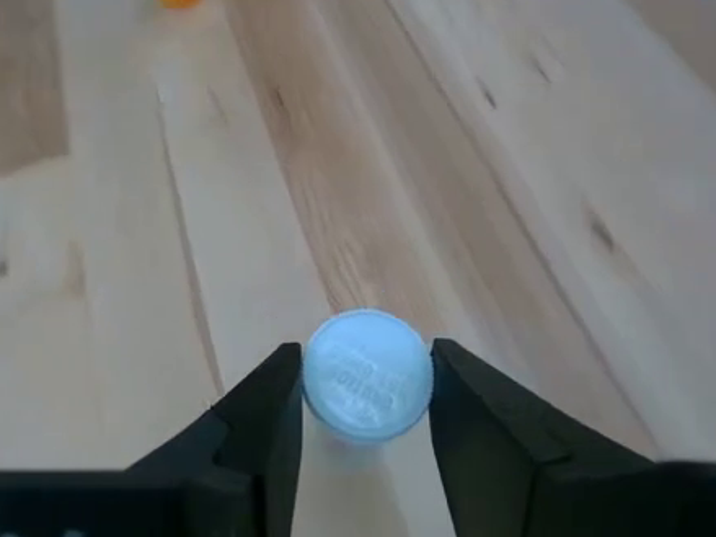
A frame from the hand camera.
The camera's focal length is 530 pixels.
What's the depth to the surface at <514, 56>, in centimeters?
Approximately 24.0 centimeters
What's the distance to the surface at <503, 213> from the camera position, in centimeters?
Approximately 20.3 centimeters
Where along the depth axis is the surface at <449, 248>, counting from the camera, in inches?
Approximately 7.8 inches
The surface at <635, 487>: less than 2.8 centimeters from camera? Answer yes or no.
No
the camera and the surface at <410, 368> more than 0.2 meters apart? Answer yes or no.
No
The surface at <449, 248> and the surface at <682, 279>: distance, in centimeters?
Approximately 7.8 centimeters
